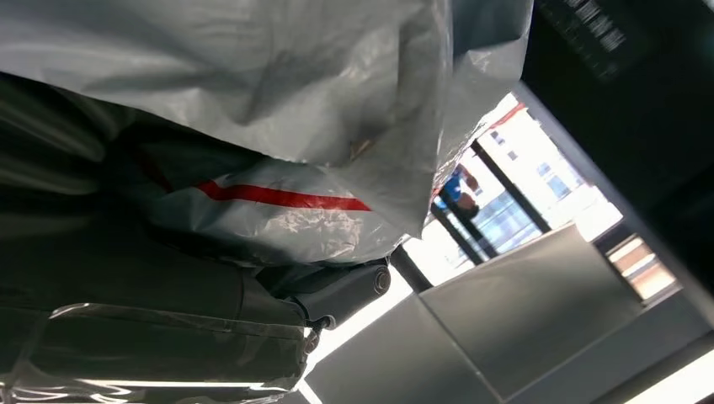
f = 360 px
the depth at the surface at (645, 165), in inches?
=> The distance from the camera to the surface at (645, 165) is 11.9 inches.
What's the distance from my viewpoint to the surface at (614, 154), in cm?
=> Relative to the camera, the surface at (614, 154) sits at a depth of 30.6 centimeters.
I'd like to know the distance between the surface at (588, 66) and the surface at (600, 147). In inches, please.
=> The surface at (588, 66) and the surface at (600, 147) are 2.7 inches apart.
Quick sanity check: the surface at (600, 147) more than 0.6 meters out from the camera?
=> no
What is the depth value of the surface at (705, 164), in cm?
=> The depth of the surface at (705, 164) is 29.4 centimeters.
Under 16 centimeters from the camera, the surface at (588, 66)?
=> no
